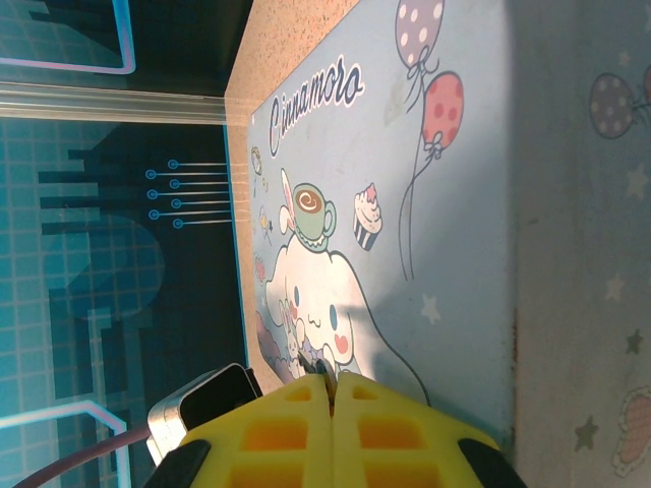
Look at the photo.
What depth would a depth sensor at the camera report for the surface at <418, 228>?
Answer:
Close to 8.2 centimetres.
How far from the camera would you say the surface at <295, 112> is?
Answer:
Estimated at 12.9 centimetres.
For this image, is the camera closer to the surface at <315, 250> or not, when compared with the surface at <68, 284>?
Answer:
yes
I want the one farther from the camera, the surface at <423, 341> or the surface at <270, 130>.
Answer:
The surface at <270, 130> is further.
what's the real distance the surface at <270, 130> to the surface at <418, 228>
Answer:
About 8.9 centimetres.
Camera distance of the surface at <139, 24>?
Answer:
Somewhere near 52.7 centimetres.
